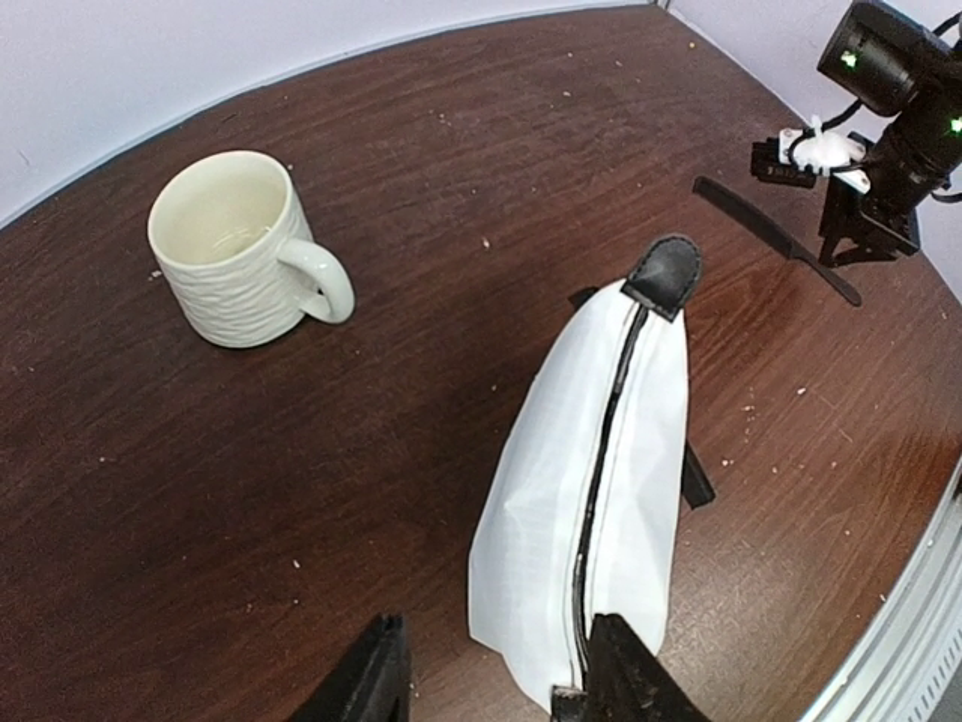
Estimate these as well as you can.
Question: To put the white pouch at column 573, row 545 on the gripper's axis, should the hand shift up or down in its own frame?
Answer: down

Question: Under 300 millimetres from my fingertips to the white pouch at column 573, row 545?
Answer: yes

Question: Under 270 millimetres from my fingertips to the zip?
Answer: yes

